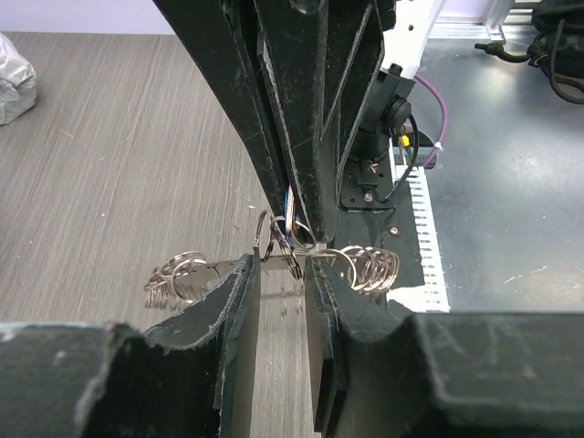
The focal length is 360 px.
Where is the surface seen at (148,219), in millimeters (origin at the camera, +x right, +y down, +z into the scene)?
(-186, -2, 459)

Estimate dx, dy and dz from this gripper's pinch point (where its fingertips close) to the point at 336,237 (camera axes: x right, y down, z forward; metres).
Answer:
(0.057, 0.002, 0.293)

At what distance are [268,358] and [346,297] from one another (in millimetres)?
311

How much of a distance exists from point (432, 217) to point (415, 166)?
0.082m

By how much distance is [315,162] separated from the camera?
4.24 inches

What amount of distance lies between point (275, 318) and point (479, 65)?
0.523m

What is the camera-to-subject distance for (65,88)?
57.5 centimetres

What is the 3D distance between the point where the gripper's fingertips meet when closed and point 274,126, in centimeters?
6.1

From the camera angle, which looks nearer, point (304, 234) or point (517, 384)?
point (517, 384)

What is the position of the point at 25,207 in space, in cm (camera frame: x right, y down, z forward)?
(-35.4, -1.8, 46.9)

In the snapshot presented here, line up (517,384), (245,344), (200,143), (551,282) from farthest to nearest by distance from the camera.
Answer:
(200,143)
(551,282)
(245,344)
(517,384)

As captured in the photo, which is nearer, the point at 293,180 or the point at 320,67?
the point at 320,67

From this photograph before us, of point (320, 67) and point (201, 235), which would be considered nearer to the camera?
point (320, 67)

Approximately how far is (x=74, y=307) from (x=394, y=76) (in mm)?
431

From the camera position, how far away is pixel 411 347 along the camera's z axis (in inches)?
1.46

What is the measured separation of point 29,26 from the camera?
2.165 ft

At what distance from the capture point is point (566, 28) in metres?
0.536

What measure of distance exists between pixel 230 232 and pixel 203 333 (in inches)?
15.08

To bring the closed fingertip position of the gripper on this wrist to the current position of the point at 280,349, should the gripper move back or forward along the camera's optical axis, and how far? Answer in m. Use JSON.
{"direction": "forward", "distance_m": 0.233}

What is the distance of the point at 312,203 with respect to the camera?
0.380 ft

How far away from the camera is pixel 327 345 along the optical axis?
0.254ft

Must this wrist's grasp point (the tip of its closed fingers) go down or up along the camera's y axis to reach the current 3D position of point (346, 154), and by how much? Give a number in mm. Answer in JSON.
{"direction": "up", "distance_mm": 44}

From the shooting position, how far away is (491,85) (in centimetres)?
56.2

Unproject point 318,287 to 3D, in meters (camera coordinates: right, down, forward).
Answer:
(0.008, 0.019, 0.104)

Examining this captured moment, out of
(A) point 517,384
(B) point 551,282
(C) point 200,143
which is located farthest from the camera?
(C) point 200,143

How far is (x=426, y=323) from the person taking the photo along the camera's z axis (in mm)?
35

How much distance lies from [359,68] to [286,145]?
51 mm
